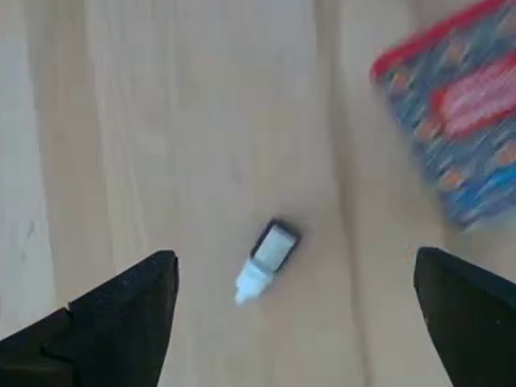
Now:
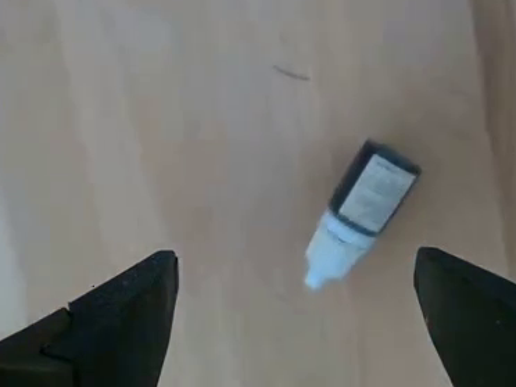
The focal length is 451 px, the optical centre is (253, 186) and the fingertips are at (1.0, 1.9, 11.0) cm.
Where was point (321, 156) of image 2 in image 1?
[249, 223]
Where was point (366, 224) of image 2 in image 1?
[269, 265]
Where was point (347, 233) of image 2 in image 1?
[259, 271]
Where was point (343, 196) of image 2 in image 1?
[256, 248]
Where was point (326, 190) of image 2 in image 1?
[249, 244]
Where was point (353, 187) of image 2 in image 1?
[262, 243]
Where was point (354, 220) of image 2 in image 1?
[262, 263]
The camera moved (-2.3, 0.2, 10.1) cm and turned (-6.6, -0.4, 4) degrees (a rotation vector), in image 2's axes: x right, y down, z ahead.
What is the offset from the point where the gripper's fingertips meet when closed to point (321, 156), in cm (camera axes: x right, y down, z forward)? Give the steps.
In image 1: (249, 223)
Lens distortion: small
Without the rotation = (249, 223) rotated by (6.6, 0.4, -4) degrees = (253, 171)
Disparity in x = 253 - 321 = -68 px
Pixels from centre = 253 - 253 = 0 px
Depth = (focal length * move right - pixels from centre * move ahead) / disparity = (451 * (-2.3) - 0 * 10.1) / (-68) = (-1037.3 - 0) / (-68) = -1037.3 / (-68) = 15.3 cm
Right of the camera = (x - centre x) * depth / focal length = (321 - 253) * 15.3 / 451 = 2.3 cm
Down from the camera = (y - centre y) * depth / focal length = (156 - 186) * 15.3 / 451 = -1.0 cm
Offset = (right, down, depth) - fingertips = (2.3, -1.0, 15.3) - (1.0, 1.9, 11.0) = (1.3, -2.9, 4.3) cm
Would the fingertips close on that exact spot? no
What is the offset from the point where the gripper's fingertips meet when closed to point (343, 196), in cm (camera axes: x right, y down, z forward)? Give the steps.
In image 1: (256, 248)
Lens distortion: small
Without the rotation = (256, 248) rotated by (6.6, 0.4, -4) degrees = (262, 195)
Disparity in x = 262 - 343 = -81 px
Pixels from centre = 262 - 253 = 9 px
Depth = (focal length * move right - pixels from centre * move ahead) / disparity = (451 * (-2.3) - 9 * 10.1) / (-81) = (-1037.3 - 90.9) / (-81) = -1128.2 / (-81) = 13.9 cm
Right of the camera = (x - centre x) * depth / focal length = (343 - 253) * 13.9 / 451 = 2.8 cm
Down from the camera = (y - centre y) * depth / focal length = (196 - 186) * 13.9 / 451 = 0.3 cm
Offset = (right, down, depth) - fingertips = (2.8, 0.3, 13.9) - (1.0, 1.9, 11.0) = (1.8, -1.6, 2.9) cm
Would the fingertips close on that exact spot? no
